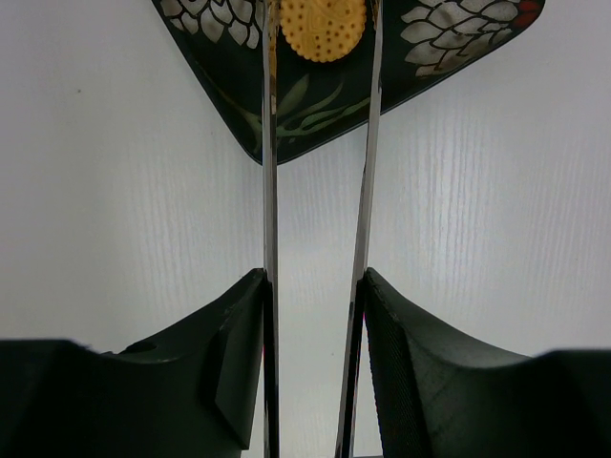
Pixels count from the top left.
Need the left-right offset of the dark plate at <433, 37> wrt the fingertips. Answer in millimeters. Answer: right: 70
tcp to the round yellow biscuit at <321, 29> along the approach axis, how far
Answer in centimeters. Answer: 13.7
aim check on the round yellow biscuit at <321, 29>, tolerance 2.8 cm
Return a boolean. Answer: false
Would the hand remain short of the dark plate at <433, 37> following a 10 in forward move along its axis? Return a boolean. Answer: false
